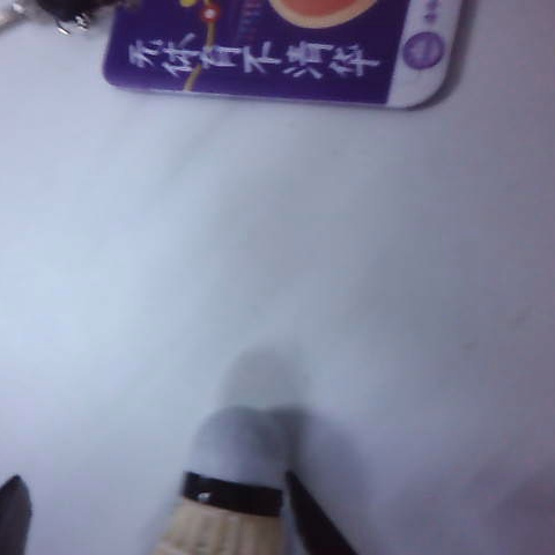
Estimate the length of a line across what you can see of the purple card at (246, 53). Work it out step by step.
Physical span ≈ 11.0 cm
Opposite edges: (106, 53), (449, 53)
Apparent span = 449 - 106 = 343 px
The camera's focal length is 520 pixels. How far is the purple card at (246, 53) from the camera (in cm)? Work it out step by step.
Distance = focal length · physical span / apparent span = 520 · 11.0 / 343 = 16.7 cm
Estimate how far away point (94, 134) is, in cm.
18.9
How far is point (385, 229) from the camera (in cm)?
14.5
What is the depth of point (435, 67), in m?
0.14
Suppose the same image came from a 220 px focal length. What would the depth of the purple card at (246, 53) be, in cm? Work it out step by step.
Distance = focal length · physical span / apparent span = 220 · 11.0 / 343 = 7.1 cm
